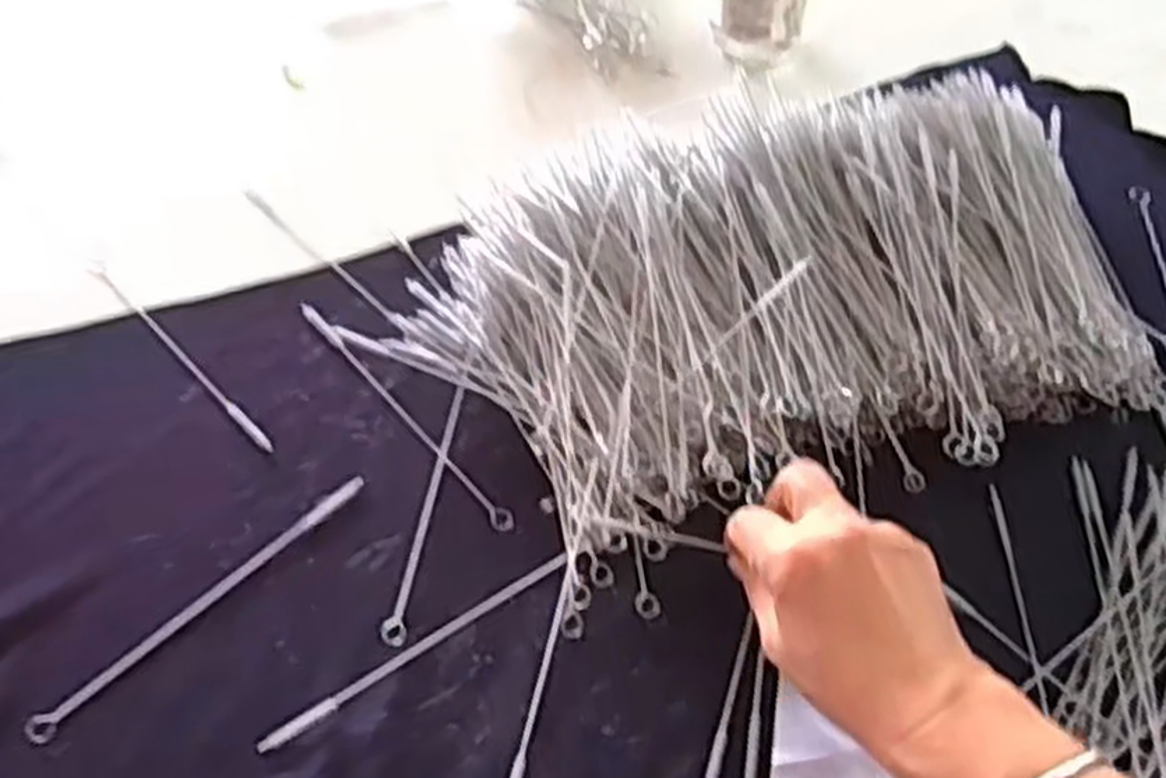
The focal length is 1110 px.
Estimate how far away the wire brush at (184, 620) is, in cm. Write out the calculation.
Opposite edges: (27, 741), (361, 477)
Physical size parallel to the image plane ≈ 19.4 cm
Apparent size = √((361 − 27)² + (741 − 477)²) = 426 px
Depth = focal length × physical size ÷ apparent size = 1110 × 19.4 ÷ 426 = 50.5 cm
